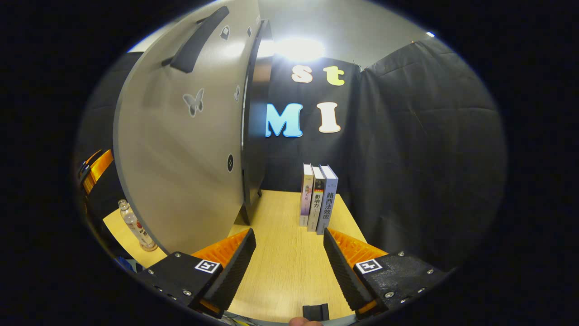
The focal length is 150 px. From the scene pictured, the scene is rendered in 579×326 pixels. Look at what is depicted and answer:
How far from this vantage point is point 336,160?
0.953 metres

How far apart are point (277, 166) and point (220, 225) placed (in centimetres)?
67.6

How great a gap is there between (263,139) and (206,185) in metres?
0.491

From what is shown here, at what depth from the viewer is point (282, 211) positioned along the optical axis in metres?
0.586

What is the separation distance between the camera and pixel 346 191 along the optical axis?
3.189 feet

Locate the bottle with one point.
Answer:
[135, 226]

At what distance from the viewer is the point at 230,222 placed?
0.317m

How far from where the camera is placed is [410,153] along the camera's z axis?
549 millimetres

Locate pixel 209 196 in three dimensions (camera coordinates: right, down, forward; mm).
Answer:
(-139, 58, 218)

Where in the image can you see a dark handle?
(196, 40)

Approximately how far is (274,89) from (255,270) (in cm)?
112.5

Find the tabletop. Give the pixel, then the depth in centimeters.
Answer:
[280,253], 37.3 centimeters

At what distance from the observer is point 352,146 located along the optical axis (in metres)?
0.983

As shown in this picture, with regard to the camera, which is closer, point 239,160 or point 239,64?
point 239,64

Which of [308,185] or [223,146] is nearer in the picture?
[223,146]

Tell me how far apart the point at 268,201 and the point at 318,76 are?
1101 mm

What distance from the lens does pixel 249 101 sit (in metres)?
0.345

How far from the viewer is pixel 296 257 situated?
0.359m

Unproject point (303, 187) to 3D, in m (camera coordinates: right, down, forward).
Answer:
(0.041, 0.074, 0.438)

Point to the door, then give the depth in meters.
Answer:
[181, 149], 0.134 meters

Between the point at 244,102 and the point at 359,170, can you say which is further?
the point at 359,170
